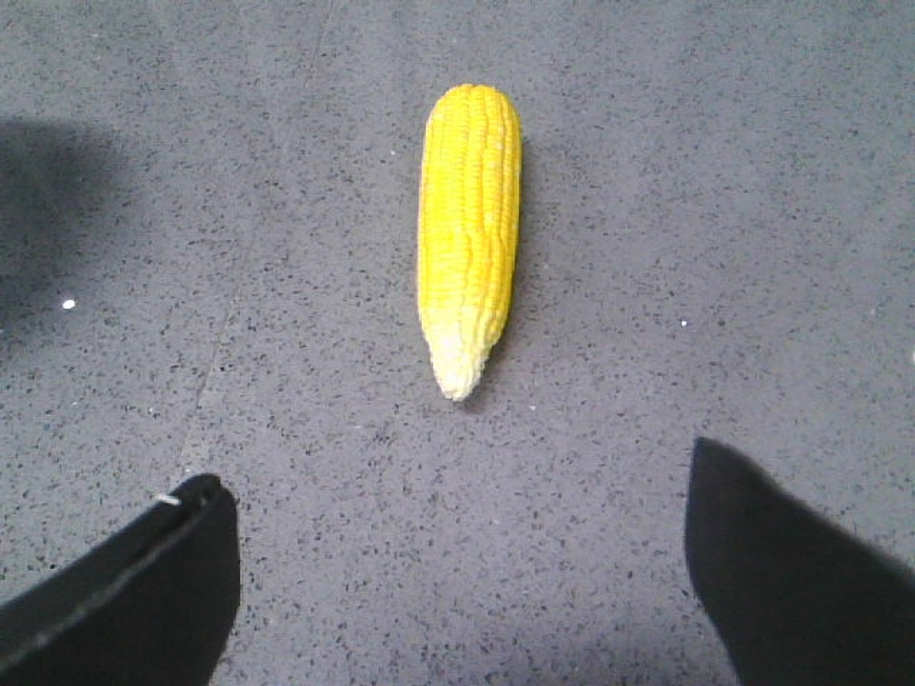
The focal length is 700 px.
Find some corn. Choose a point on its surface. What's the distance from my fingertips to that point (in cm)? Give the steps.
Where the fingertips would meet: pixel (470, 519), depth: about 11.7 cm
Corn: pixel (472, 156), depth: about 34.1 cm
Forward = object depth - fingertip depth = 34.1 - 11.7 = 22.4 cm
Right of the fingertips: about 0.6 cm
Down from the fingertips: about -11.4 cm
Total distance = sqrt(forward^2 + right^2 + down^2) = sqrt(22.4^2 + 0.6^2 + (-11.4)^2) = 25.1 cm
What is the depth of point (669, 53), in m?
0.468
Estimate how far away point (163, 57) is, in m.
0.470
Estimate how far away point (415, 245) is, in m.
0.370
